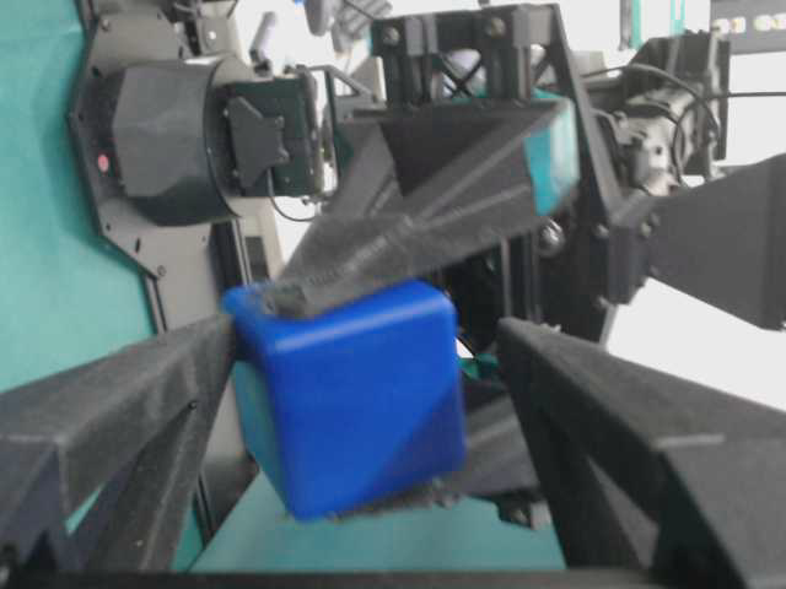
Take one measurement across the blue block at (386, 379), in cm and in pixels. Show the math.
Physical span: about 4.2 cm
Opposite edges: (257, 407), (457, 365)
Apparent span = sqrt((457 - 257)^2 + (407 - 365)^2) = 204 px
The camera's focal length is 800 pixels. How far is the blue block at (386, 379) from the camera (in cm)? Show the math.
Distance from the camera = focal length * physical span / apparent span = 800 * 4.2 / 204 = 16.5 cm
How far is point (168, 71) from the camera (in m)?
0.547
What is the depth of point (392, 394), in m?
0.159
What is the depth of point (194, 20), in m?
0.636
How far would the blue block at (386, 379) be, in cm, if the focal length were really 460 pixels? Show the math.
Distance from the camera = focal length * physical span / apparent span = 460 * 4.2 / 204 = 9.5 cm
